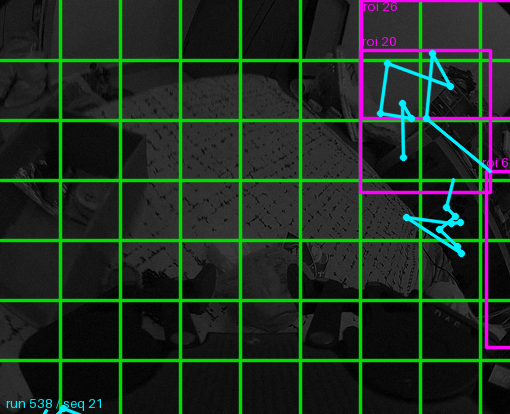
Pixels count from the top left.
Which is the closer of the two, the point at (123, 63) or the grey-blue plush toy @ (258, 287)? grey-blue plush toy @ (258, 287)
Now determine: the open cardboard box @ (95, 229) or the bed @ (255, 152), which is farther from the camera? bed
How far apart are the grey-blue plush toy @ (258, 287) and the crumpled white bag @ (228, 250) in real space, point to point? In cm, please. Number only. 6.2
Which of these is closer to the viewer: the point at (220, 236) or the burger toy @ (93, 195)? burger toy @ (93, 195)
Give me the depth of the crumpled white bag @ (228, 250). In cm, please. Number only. 25.6
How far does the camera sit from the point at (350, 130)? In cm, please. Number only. 69.2
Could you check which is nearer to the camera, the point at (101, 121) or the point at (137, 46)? point at (101, 121)
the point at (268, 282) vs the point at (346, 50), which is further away point at (346, 50)
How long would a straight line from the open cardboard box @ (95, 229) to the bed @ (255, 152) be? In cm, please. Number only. 30.6
